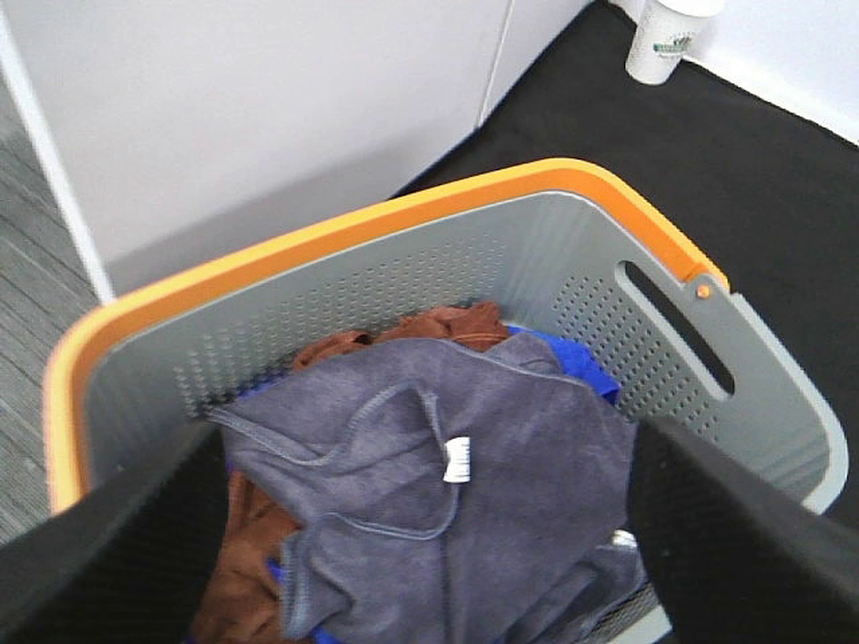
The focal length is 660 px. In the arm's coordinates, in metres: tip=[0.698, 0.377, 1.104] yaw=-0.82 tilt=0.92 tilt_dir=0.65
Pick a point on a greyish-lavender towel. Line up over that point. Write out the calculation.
Greyish-lavender towel: pixel (404, 556)
Going straight down, the gripper lands at: (340, 623)
Gap right in the picture ≈ 0.036 m
Gap up in the picture ≈ 0.037 m
Picture right, in the arm's axes = (cos(yaw), sin(yaw)) = (cos(-0.82), sin(-0.82)) = (0.682, -0.731)
Picture up, in the arm's axes = (-sin(yaw), cos(yaw)) = (0.731, 0.682)
Move = gap right × picture right + gap up × picture up = 0.036 × (0.682, -0.731) + 0.037 × (0.731, 0.682) = (0.052, -0.001) m
Target = tip + move = (0.698, 0.377) + (0.052, -0.001) = (0.750, 0.376) m
Length of the move = √(0.052² + (-0.001)²) = 0.052 m
Lined up before moving (within 0.02 m)? 0.052 ≥ 0.02, so no
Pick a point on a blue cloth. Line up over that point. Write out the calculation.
Blue cloth: pixel (573, 356)
Going straight down, the gripper lands at: (340, 623)
Gap right in the picture ≈ 0.176 m
Gap up in the picture ≈ 0.201 m
Picture right, in the arm's axes = (cos(yaw), sin(yaw)) = (cos(-0.82), sin(-0.82)) = (0.682, -0.731)
Picture up, in the arm's axes = (-sin(yaw), cos(yaw)) = (0.731, 0.682)
Move = gap right × picture right + gap up × picture up = 0.176 × (0.682, -0.731) + 0.201 × (0.731, 0.682) = (0.267, 0.008) m
Target = tip + move = (0.698, 0.377) + (0.267, 0.008) = (0.965, 0.385) m
Length of the move = √(0.267² + 0.008²) = 0.267 m
Lined up before moving (within 0.02 m)? 0.267 ≥ 0.02, so no
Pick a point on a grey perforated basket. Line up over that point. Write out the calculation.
Grey perforated basket: pixel (529, 238)
Going straight down, the gripper lands at: (340, 623)
Gap right in the picture ≈ 0.124 m
Gap up in the picture ≈ 0.267 m
Picture right, in the arm's axes = (cos(yaw), sin(yaw)) = (cos(-0.82), sin(-0.82)) = (0.682, -0.731)
Picture up, in the arm's axes = (-sin(yaw), cos(yaw)) = (0.731, 0.682)
Move = gap right × picture right + gap up × picture up = 0.124 × (0.682, -0.731) + 0.267 × (0.731, 0.682) = (0.280, 0.091) m
Target = tip + move = (0.698, 0.377) + (0.280, 0.091) = (0.978, 0.468) m
Length of the move = √(0.280² + 0.091²) = 0.294 m
Lined up before moving (within 0.02 m)? 0.294 ≥ 0.02, so no
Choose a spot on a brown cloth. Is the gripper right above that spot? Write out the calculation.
Brown cloth: pixel (475, 328)
Going straight down, the gripper lands at: (340, 623)
Gap right in the picture ≈ 0.090 m
Gap up in the picture ≈ 0.209 m
Picture right, in the arm's axes = (cos(yaw), sin(yaw)) = (cos(-0.82), sin(-0.82)) = (0.682, -0.731)
Picture up, in the arm's axes = (-sin(yaw), cos(yaw)) = (0.731, 0.682)
Move = gap right × picture right + gap up × picture up = 0.090 × (0.682, -0.731) + 0.209 × (0.731, 0.682) = (0.214, 0.077) m
Target = tip + move = (0.698, 0.377) + (0.214, 0.077) = (0.912, 0.454) m
Length of the move = √(0.214² + 0.077²) = 0.227 m
Lined up (within 0.02 m)? 0.227 ≥ 0.02, so no
